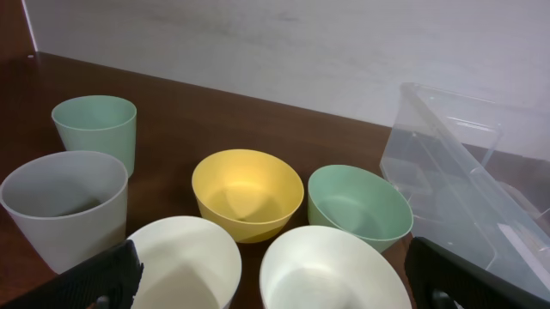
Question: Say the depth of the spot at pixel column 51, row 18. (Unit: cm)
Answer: 55.5 cm

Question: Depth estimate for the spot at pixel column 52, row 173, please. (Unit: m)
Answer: 0.225 m

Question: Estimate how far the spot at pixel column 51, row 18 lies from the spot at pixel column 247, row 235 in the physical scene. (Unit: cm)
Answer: 62.1 cm

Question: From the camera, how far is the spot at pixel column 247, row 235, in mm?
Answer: 271 mm

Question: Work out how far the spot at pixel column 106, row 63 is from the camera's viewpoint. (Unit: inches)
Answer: 23.5 in

